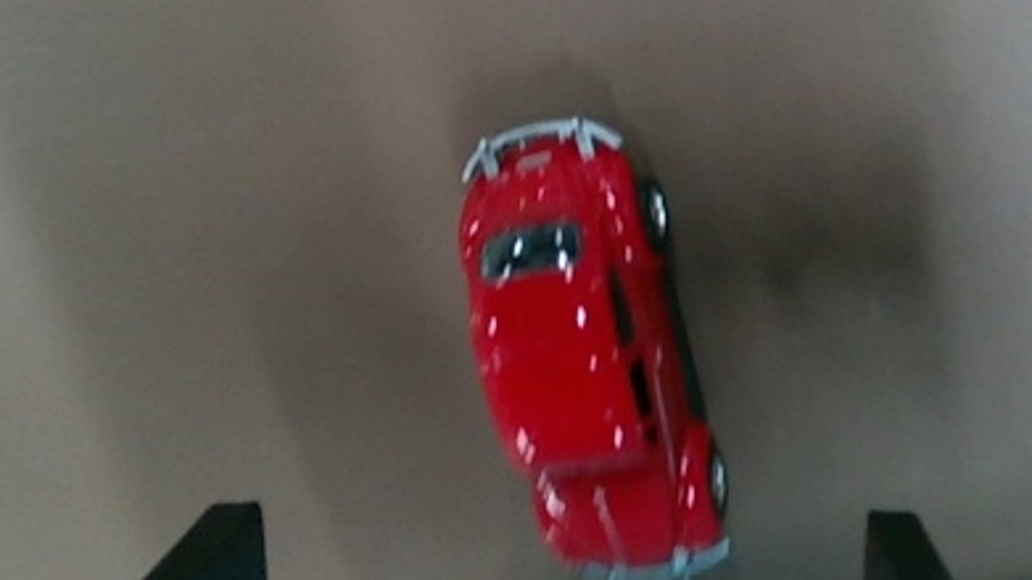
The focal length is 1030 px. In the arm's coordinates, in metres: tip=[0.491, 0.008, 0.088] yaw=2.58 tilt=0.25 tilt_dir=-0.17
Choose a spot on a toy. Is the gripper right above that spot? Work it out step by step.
Toy: pixel (579, 344)
Where the gripper would land: (656, 376)
Error right in the image ≈ -0.014 m
Error up in the image ≈ 0.010 m
Image right, in the arm's axes = (cos(yaw), sin(yaw)) = (cos(2.58), sin(2.58)) = (-0.846, 0.533)
Image up, in the arm's axes = (-sin(yaw), cos(yaw)) = (-0.533, -0.846)
Move = error right * image right + error up * image up = -0.014 * (-0.846, 0.533) + 0.010 * (-0.533, -0.846) = (0.007, -0.016) m
Target = tip + move = (0.491, 0.008) + (0.007, -0.016) = (0.498, -0.008) m
Length of the move = sqrt(0.007^2 + (-0.016)^2) = 0.017 m
Lined up (within 0.02 m)? 0.017 < 0.02, so yes
